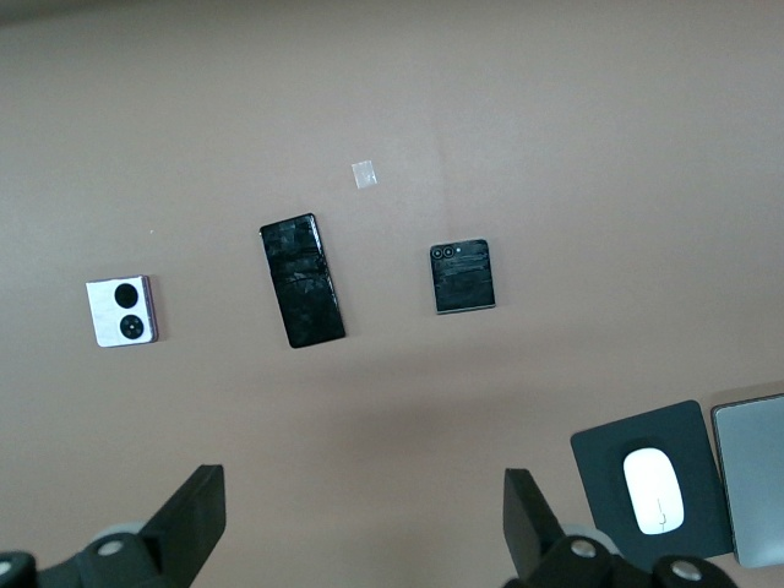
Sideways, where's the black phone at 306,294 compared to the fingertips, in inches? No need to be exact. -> That's 4 inches left.
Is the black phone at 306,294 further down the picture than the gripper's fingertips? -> No.
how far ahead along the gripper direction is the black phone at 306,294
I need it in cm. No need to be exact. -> Close to 42 centimeters.
